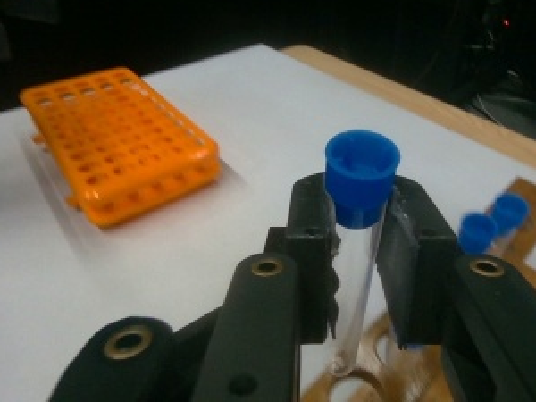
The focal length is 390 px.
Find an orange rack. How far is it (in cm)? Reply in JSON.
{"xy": [136, 156], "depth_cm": 34.8}
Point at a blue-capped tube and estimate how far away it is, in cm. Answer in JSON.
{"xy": [361, 154], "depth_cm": 7.9}
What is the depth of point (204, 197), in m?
0.379
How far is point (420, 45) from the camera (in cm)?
157.8
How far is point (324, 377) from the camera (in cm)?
16.2
